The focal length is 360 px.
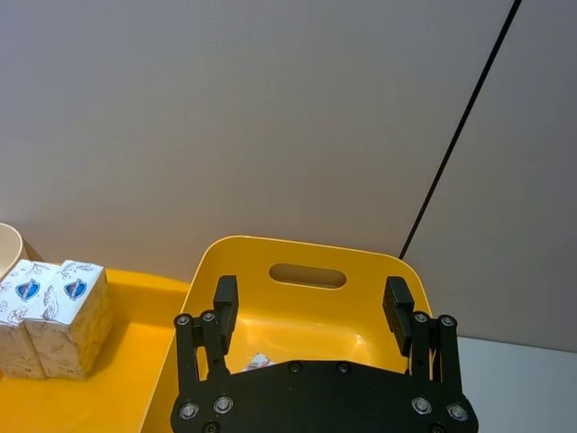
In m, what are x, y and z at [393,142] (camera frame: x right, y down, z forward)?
(0.080, -0.057, 0.273)

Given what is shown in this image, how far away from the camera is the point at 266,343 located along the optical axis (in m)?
0.387

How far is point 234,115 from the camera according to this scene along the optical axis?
0.270 meters

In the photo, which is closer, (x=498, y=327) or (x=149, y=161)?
(x=149, y=161)

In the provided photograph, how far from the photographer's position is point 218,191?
0.319m

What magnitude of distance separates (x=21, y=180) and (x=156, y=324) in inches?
7.56

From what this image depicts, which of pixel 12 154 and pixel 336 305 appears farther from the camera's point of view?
pixel 336 305

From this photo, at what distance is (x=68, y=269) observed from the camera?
0.996ft

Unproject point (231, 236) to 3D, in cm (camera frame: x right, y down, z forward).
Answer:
(-5.6, 1.9, 33.7)

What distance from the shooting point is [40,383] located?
1.064 feet

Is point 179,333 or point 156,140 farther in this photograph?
point 156,140

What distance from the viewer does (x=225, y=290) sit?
0.519ft

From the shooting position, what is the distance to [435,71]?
23.6 centimetres

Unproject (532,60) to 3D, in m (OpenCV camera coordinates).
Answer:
(0.156, -0.100, 0.225)

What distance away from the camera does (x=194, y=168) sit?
12.01 inches

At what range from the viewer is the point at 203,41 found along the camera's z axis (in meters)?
0.238

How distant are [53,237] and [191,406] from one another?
0.354 metres

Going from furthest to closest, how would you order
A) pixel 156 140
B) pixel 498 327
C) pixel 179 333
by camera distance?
pixel 498 327
pixel 156 140
pixel 179 333

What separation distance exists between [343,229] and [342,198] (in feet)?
0.122

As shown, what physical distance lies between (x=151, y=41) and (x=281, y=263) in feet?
0.749

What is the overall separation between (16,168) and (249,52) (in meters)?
0.247

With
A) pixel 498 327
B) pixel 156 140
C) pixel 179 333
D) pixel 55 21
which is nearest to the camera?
pixel 179 333

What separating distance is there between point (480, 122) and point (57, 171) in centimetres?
35.7
